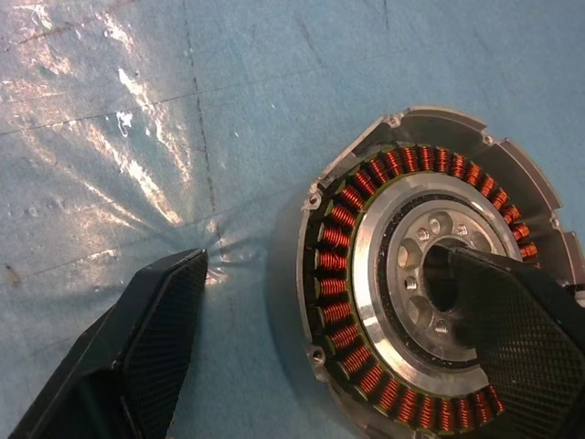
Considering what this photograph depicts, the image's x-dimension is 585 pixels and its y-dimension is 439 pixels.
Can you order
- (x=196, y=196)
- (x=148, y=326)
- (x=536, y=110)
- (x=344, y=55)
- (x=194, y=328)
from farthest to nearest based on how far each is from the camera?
(x=536, y=110) → (x=344, y=55) → (x=196, y=196) → (x=194, y=328) → (x=148, y=326)

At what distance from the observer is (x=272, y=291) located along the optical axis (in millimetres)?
110

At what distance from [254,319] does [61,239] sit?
0.186 feet

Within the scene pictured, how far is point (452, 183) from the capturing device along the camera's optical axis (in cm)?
10.8

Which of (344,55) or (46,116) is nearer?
(46,116)

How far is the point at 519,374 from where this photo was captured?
0.239ft

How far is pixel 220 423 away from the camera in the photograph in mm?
96

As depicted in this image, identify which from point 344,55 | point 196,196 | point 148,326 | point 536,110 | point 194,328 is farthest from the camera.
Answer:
point 536,110

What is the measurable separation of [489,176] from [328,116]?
5.8 centimetres

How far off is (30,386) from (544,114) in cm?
23.0

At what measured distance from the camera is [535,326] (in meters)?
0.068

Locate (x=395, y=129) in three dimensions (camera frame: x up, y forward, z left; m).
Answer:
(0.027, 0.107, -0.032)

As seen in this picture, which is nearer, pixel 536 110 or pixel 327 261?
pixel 327 261

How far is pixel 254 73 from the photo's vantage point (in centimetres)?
12.2

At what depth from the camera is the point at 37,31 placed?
0.100 meters

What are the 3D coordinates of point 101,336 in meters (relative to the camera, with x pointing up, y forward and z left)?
(-0.020, 0.062, 0.033)

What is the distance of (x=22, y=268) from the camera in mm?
89

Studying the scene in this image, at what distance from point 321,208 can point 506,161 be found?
0.240ft

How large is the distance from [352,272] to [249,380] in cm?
4.3

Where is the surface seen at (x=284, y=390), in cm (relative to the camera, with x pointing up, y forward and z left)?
(-5.0, 10.5, 0.1)

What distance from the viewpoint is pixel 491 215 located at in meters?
0.111

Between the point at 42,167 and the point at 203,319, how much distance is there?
2.35 inches

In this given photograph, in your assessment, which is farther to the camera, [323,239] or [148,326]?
[323,239]
